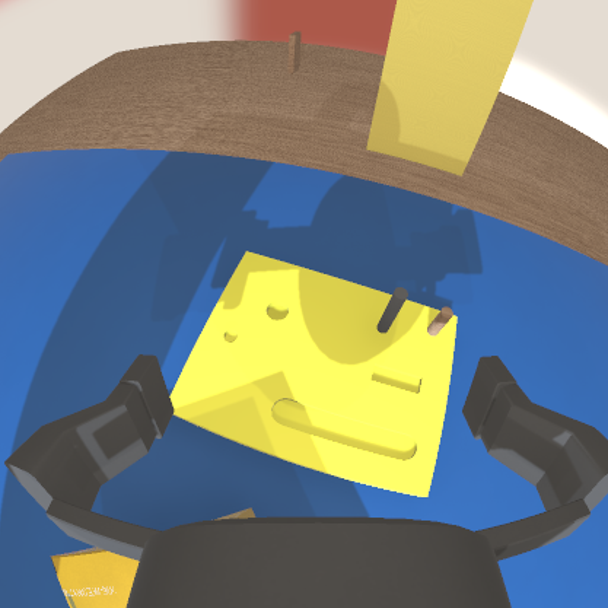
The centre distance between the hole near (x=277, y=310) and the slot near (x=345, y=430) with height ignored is 75 millimetres.
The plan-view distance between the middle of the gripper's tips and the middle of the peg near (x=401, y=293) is 65 millimetres.
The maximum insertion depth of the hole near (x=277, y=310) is 5 millimetres.
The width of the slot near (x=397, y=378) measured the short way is 10 millimetres.
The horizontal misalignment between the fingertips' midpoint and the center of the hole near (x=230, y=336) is 61 millimetres.
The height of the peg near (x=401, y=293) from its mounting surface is 36 millimetres.
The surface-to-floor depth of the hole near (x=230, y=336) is 3 millimetres.
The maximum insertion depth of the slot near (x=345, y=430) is 3 millimetres.
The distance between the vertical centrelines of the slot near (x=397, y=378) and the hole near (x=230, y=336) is 92 millimetres.
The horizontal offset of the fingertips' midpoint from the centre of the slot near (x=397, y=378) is 50 millimetres.
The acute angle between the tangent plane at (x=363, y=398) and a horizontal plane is 0 degrees.
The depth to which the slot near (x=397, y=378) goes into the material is 3 millimetres.
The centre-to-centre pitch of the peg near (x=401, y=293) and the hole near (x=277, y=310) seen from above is 60 millimetres.
